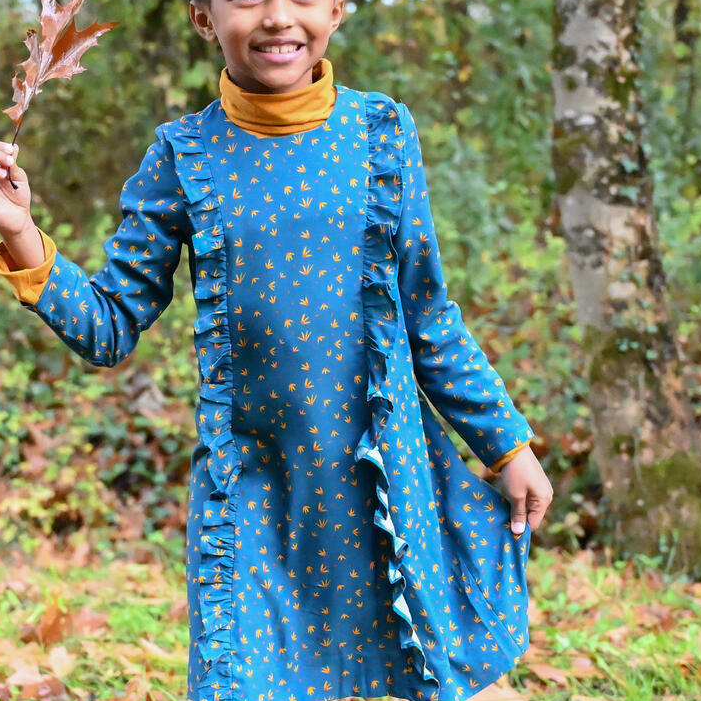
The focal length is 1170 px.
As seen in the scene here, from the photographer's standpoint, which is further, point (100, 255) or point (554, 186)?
point (100, 255)

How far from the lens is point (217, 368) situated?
2265 millimetres

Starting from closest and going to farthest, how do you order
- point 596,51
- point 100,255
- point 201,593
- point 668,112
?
point 201,593 → point 596,51 → point 100,255 → point 668,112

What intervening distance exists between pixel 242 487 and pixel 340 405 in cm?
25

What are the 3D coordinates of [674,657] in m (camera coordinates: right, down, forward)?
(1.02, 0.97, 3.79)

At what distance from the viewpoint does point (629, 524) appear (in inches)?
195

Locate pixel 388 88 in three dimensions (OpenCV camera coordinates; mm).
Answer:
(256, -1762, 7796)

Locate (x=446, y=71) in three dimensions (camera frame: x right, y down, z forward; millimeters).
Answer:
(666, -1935, 8056)

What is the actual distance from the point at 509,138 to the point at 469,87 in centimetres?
79

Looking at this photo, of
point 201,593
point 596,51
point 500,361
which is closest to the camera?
point 201,593

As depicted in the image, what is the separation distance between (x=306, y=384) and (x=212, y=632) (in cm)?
49

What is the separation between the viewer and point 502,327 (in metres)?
6.47

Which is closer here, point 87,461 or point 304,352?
point 304,352

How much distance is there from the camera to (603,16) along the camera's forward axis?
4.77 m

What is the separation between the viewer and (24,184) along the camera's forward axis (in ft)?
6.75

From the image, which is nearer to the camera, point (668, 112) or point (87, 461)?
point (87, 461)

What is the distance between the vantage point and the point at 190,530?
7.38 ft

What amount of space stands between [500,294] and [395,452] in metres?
4.38

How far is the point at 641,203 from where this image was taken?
4.87m

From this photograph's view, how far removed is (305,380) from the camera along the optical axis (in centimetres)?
225

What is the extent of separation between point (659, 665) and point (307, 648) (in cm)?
183

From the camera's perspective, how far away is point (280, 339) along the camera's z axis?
2242 mm

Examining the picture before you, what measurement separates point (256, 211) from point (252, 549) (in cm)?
64
